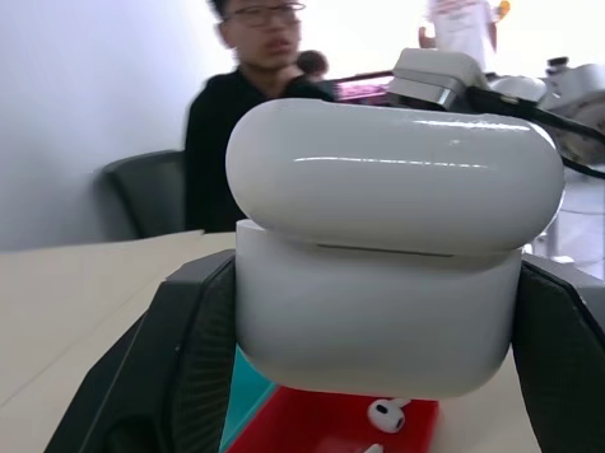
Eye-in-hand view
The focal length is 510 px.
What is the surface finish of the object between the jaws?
It is smooth and glossy, with bright streaks of reflected light.
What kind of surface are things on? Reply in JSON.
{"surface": "table", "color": "pale cream"}
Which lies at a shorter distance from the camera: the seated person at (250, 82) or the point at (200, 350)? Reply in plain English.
The point at (200, 350) sits closer.
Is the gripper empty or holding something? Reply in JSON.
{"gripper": "holding something"}
